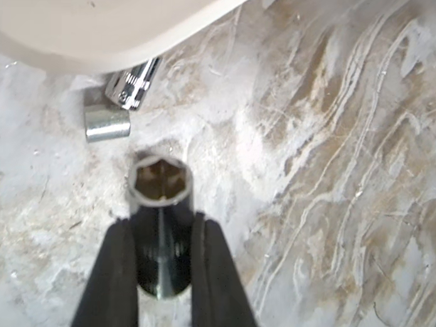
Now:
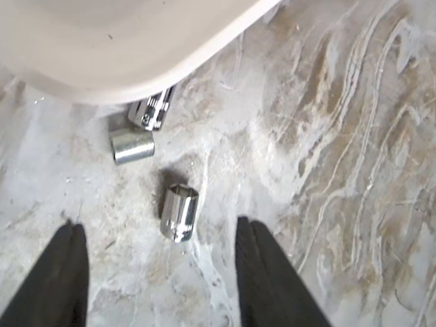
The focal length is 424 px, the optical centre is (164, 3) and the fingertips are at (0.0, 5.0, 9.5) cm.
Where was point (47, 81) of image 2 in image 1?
[7, 42]
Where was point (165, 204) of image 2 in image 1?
[138, 188]
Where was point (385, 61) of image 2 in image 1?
[389, 62]
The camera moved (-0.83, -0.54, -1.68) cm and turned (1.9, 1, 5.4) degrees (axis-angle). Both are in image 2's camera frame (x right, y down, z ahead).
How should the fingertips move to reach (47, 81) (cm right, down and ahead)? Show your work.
In image 1: (7, 42)
Lens distortion: small
With the camera's turn undone = (7, 42) rotated by (-1.9, -1, -5.4) degrees = (3, 72)
Disparity in x = 3 - 47 = -44 px
Pixels from centre = 3 - 164 = -161 px
Depth = (focal length · move right - pixels from centre · move ahead) / disparity = (424 · (-0.83) - (-161) · (-1.68)) / (-44) = (-351.92 - 270.48) / (-44) = -622.4 / (-44) = 14.1 cm
Right of the camera ≈ -3.9 cm
Down from the camera ≈ 2.4 cm
Offset = (right, down, depth) - fingertips = (-3.9, 2.4, 14.1) - (0.0, 5.0, 9.5) = (-3.9, -2.6, 4.6) cm
Would closing now pinch that exact spot? no
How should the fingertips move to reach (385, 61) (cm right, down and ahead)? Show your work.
In image 1: (389, 62)
Lens distortion: small
With the camera's turn undone = (389, 62) rotated by (-1.9, -1, -5.4) degrees = (386, 55)
Disparity in y = 55 - 61 = -6 px, too small to triangulate
Depth ≈ 25.0 cm
Right of the camera ≈ 13.1 cm
Down from the camera ≈ 3.2 cm
Offset = (right, down, depth) - fingertips = (13.1, 3.2, 25.0) - (0.0, 5.0, 9.5) = (13.1, -1.8, 15.5) cm
Would closing now pinch that exact spot? no
